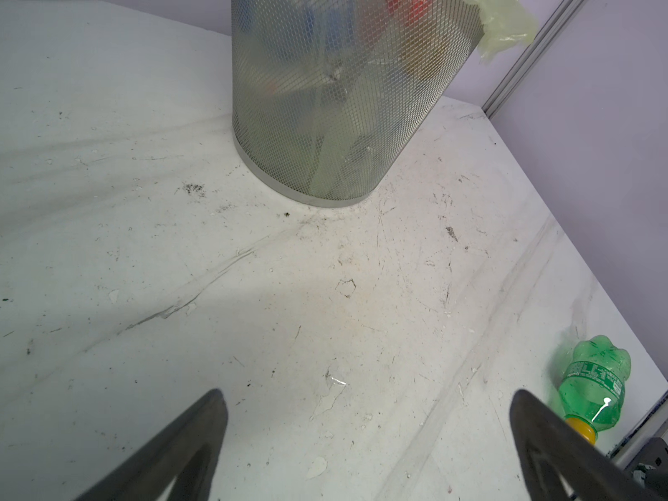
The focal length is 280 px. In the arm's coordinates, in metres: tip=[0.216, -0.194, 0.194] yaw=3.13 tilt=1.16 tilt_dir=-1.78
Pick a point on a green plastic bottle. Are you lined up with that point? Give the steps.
Green plastic bottle: at (599, 369)
Spot straight below the gripper: (275, 450)
Error right in the image ≈ 0.367 m
Error up in the image ≈ 0.079 m
Image right, in the arm's axes = (cos(yaw), sin(yaw)) = (cos(3.13), sin(3.13)) = (-1.000, 0.012)
Image up, in the arm's axes = (-sin(yaw), cos(yaw)) = (-0.012, -1.000)
Move = error right × image right + error up × image up = 0.367 × (-1.000, 0.012) + 0.079 × (-0.012, -1.000) = (-0.368, -0.075) m
Target = tip + move = (0.216, -0.194) + (-0.368, -0.075) = (-0.152, -0.269) m
Distance to move = √((-0.368)² + (-0.075)²) = 0.376 m
Lined up (within 0.02 m)? 0.376 ≥ 0.02, so no
